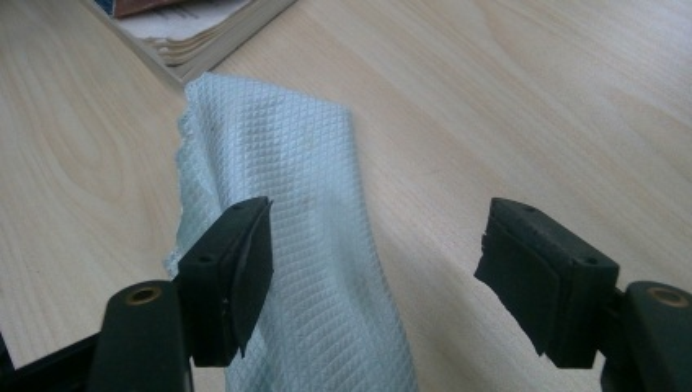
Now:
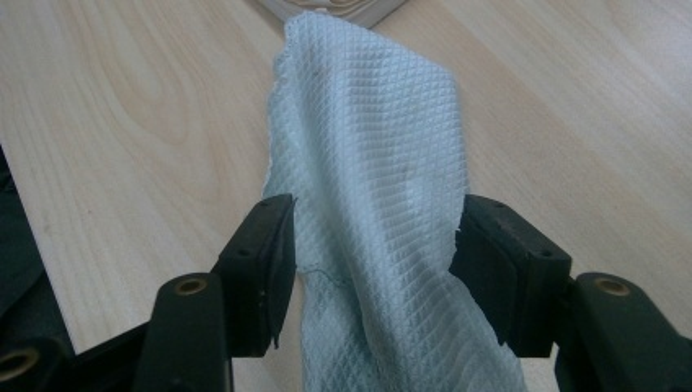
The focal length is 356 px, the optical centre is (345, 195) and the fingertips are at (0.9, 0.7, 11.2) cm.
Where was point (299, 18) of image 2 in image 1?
[197, 81]
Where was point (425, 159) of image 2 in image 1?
[323, 189]
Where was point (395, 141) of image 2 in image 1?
[295, 176]
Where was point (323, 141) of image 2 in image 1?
[220, 187]
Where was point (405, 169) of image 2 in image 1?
[306, 200]
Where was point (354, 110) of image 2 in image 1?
[247, 157]
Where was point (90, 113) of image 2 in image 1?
[36, 182]
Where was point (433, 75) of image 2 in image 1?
[324, 114]
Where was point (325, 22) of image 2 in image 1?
[220, 81]
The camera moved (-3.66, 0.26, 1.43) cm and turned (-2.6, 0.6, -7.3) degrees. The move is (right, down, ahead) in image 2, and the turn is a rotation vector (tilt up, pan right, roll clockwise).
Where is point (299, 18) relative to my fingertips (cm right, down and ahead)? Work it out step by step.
Same point in image 1: (197, 81)
Lens distortion: small
Corrected for the turn = (197, 81) rotated by (2.6, -0.6, 7.3) degrees = (207, 44)
Disparity in x = 207 - 299 = -92 px
Pixels from centre = 207 - 345 = -138 px
Depth = (focal length · move right - pixels from centre · move ahead) / disparity = (356 · (-3.66) - (-138) · 1.43) / (-92) = (-1302.96 - (-197.34)) / (-92) = -1105.62 / (-92) = 12.0 cm
Right of the camera = (x - centre x) · depth / focal length = (299 - 345) · 12.0 / 356 = -1.6 cm
Down from the camera = (y - centre y) · depth / focal length = (18 - 195) · 12.0 / 356 = -6.0 cm
Offset = (right, down, depth) - fingertips = (-1.6, -6.0, 12.0) - (0.9, 0.7, 11.2) = (-2.5, -6.7, 0.8) cm
Would closing now pinch that exact spot? no
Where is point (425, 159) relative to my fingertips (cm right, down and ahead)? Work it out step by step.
Same point in image 1: (323, 189)
Lens distortion: small
Corrected for the turn = (323, 189) rotated by (2.6, -0.6, 7.3) degrees = (321, 170)
Disparity in x = 321 - 425 = -104 px
Pixels from centre = 321 - 345 = -24 px
Depth = (focal length · move right - pixels from centre · move ahead) / disparity = (356 · (-3.66) - (-24) · 1.43) / (-104) = (-1302.96 - (-34.32)) / (-104) = -1268.64 / (-104) = 12.2 cm
Right of the camera = (x - centre x) · depth / focal length = (425 - 345) · 12.2 / 356 = 2.7 cm
Down from the camera = (y - centre y) · depth / focal length = (159 - 195) · 12.2 / 356 = -1.2 cm
Offset = (right, down, depth) - fingertips = (2.7, -1.2, 12.2) - (0.9, 0.7, 11.2) = (1.8, -1.9, 1.0) cm
Would closing now pinch that exact spot? maybe
